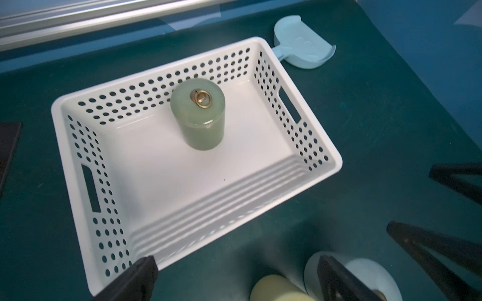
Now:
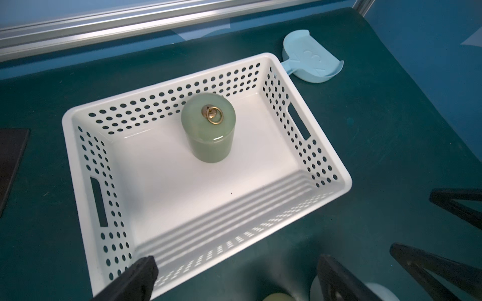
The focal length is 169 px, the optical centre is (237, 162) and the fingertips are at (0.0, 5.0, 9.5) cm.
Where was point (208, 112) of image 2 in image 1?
[197, 96]
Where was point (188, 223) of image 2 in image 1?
[182, 209]
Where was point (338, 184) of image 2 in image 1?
[329, 164]
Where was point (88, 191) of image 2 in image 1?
[79, 178]
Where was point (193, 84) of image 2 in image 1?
[183, 71]
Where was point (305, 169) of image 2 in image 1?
[298, 153]
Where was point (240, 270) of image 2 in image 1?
[234, 254]
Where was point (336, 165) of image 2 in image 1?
[327, 146]
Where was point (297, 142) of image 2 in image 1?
[288, 127]
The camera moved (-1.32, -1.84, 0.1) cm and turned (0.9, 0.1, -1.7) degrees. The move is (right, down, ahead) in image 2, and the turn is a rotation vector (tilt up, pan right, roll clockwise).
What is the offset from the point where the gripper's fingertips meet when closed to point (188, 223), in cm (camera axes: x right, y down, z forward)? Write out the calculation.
Same point in image 1: (182, 209)
Lens distortion: small, but non-square pixels can throw off triangulation
Estimated depth ≈ 27.4 cm
Right of the camera ≈ -7.9 cm
Down from the camera ≈ 9.1 cm
Offset = (right, down, depth) - fingertips = (-7.9, 9.1, 27.4) - (0.0, 5.0, 9.5) = (-7.9, 4.1, 17.9) cm
Would closing now pinch that exact spot? no
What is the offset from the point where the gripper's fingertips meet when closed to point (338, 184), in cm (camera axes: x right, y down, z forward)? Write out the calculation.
Same point in image 1: (329, 164)
Lens distortion: small, but non-square pixels can throw off triangulation
Estimated depth ≈ 25.2 cm
Right of the camera ≈ 15.0 cm
Down from the camera ≈ 3.0 cm
Offset = (right, down, depth) - fingertips = (15.0, 3.0, 25.2) - (0.0, 5.0, 9.5) = (15.0, -2.0, 15.7) cm
Would closing now pinch that exact spot? no
